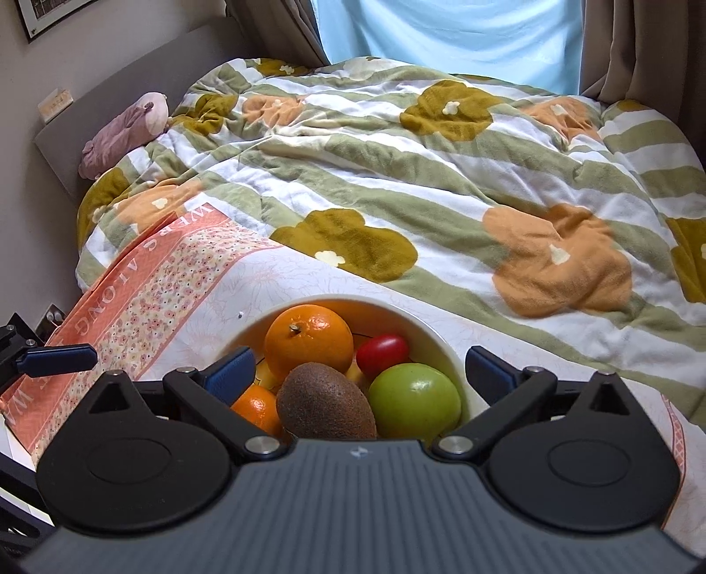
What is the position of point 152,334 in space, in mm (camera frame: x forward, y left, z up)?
(300, 219, -67)

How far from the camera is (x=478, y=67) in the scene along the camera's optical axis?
1060 millimetres

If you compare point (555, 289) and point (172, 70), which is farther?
point (172, 70)

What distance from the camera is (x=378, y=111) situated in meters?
0.83

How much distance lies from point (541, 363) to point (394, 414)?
0.464 feet

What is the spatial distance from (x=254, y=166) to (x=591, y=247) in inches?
32.20

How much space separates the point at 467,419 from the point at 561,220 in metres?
0.49

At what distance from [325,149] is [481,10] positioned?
2.908 ft

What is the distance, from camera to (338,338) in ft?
0.68

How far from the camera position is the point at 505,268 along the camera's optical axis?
470mm

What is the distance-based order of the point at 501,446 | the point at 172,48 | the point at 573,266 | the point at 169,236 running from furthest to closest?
1. the point at 172,48
2. the point at 573,266
3. the point at 169,236
4. the point at 501,446

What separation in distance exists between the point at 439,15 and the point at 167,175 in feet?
3.83

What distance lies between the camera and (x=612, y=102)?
67.5 cm

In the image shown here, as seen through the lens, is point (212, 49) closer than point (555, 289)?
No

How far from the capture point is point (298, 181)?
754mm

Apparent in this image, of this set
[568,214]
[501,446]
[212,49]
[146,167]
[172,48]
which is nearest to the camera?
[501,446]

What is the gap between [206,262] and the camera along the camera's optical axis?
0.35 metres

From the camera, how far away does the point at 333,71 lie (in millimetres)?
1157

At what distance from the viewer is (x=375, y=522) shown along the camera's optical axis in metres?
0.04

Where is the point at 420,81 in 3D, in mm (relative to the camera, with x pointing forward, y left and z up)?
(851, -189, 566)

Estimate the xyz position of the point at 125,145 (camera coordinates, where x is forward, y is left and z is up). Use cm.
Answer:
(86.8, 80.1, 43.3)

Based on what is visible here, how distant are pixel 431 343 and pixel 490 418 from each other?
0.14 metres

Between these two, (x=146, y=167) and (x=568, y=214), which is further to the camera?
(x=146, y=167)
